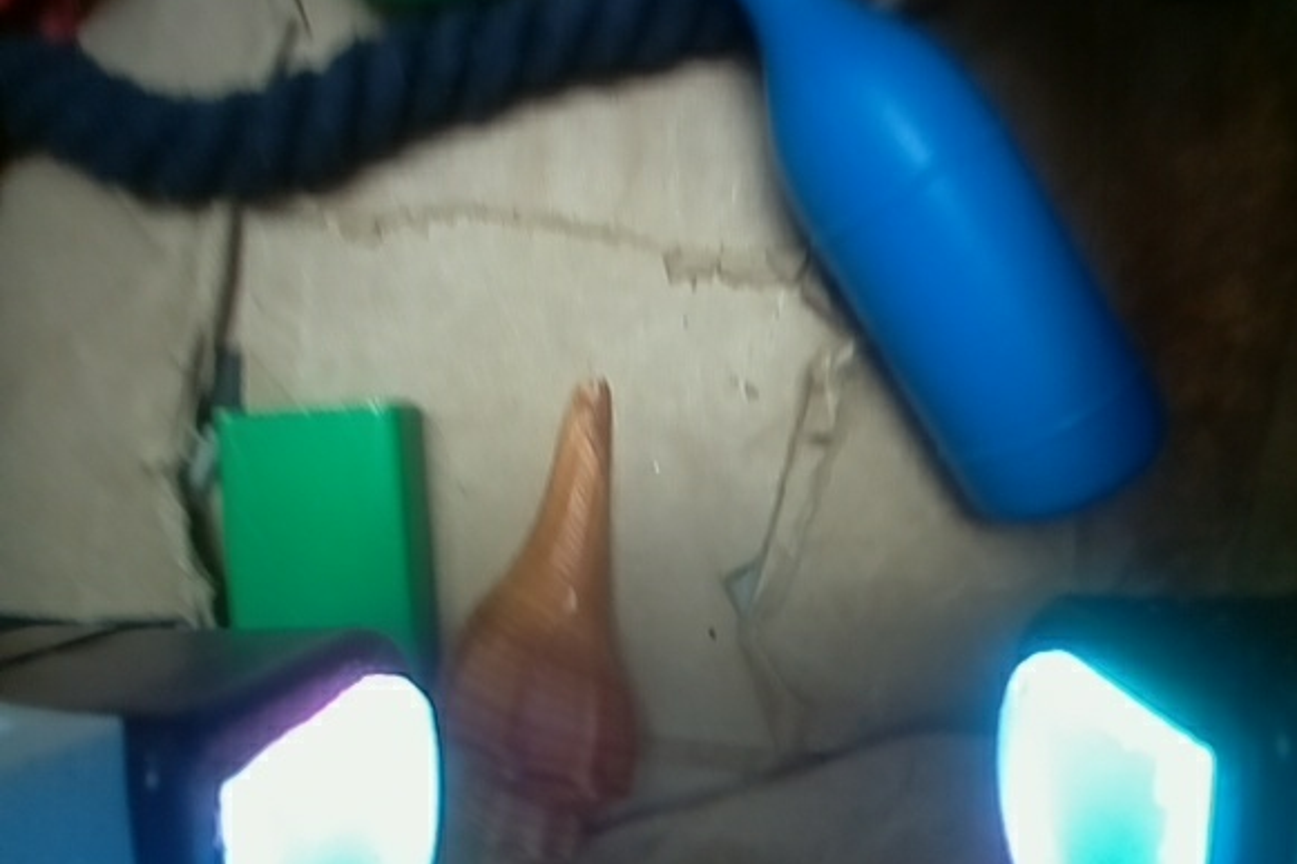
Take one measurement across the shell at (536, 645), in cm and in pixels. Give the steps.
True size: about 2.8 cm
Edges: (453, 653), (618, 639)
Apparent size = sqrt((618 - 453)^2 + (653 - 639)^2) = 166 px
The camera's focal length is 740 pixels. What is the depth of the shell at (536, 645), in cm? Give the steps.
Distance = focal length * true size / apparent size = 740 * 2.8 / 166 = 12.5 cm
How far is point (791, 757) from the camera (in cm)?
13.3
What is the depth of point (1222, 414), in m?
0.134
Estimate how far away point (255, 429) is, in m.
0.120
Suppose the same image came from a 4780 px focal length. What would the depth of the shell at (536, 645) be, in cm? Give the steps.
Distance = focal length * true size / apparent size = 4780 * 2.8 / 166 = 80.6 cm
